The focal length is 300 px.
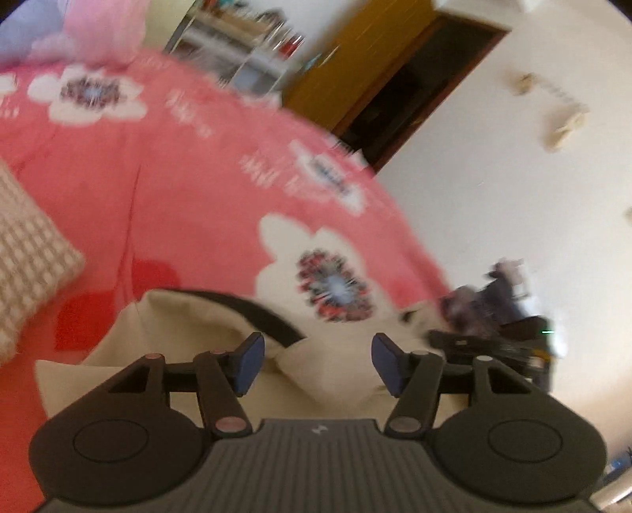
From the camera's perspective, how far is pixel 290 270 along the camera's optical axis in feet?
1.043

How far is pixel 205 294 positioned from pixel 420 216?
5.516 ft

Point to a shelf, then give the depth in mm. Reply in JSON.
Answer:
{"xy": [245, 56], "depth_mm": 1389}

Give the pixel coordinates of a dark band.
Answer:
[257,312]

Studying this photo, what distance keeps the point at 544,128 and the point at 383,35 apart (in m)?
1.318

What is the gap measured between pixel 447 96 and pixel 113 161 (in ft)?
6.586

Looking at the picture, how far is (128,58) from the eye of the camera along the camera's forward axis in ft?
1.300

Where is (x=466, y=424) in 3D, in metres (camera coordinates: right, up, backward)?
(0.034, -0.036, -0.056)

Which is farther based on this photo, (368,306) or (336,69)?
(336,69)

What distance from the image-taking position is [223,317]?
172 mm

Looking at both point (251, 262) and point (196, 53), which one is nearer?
point (251, 262)

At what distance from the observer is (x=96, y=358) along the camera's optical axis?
0.127 meters

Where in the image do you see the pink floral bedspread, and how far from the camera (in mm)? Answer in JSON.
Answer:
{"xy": [178, 178], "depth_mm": 293}

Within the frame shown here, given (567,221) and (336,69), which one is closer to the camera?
(567,221)

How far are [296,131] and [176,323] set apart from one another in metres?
0.778

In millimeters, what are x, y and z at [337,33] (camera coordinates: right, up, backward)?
(125, 1608, -1507)

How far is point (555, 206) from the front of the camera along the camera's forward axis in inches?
43.92

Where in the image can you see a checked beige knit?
[28,253]

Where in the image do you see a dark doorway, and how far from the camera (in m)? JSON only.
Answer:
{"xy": [415, 91], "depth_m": 2.058}

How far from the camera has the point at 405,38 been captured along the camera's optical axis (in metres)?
1.729

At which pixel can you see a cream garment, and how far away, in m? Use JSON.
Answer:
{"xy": [190, 328], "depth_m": 0.169}

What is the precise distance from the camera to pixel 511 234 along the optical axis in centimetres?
128.6

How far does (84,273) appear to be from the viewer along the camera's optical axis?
0.508ft
